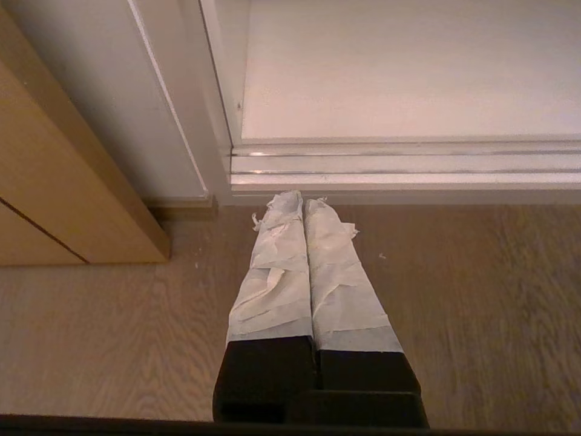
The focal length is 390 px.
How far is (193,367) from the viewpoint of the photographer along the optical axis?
0.674 meters

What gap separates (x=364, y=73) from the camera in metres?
0.862

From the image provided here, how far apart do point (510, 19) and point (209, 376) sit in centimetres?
100.2

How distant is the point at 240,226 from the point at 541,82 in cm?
68.9

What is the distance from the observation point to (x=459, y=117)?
813mm

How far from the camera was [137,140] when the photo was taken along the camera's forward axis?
0.581 metres

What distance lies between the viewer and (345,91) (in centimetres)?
84.1

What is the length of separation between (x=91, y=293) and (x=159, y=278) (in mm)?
133

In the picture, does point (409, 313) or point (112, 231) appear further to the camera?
point (409, 313)

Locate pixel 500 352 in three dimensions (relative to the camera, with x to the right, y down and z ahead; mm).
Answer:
(357, 229, 691)

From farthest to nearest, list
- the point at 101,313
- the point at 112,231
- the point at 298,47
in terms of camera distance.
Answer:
the point at 298,47 > the point at 101,313 > the point at 112,231

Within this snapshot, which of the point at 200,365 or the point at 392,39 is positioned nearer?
the point at 200,365

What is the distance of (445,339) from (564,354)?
19.5 cm

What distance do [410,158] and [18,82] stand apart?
0.648m

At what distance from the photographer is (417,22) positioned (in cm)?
92.9

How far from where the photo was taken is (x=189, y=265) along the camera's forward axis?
75.5cm

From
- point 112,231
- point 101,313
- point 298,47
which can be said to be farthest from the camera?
point 298,47

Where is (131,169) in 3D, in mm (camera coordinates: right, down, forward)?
(-268, -81, 647)

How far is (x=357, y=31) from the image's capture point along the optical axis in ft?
3.009

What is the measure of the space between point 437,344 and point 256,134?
51.3 centimetres

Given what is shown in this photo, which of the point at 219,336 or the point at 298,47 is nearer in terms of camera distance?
the point at 219,336

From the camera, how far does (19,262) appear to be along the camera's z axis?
0.722 meters

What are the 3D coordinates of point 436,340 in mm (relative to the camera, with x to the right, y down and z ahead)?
(252, 212, 698)
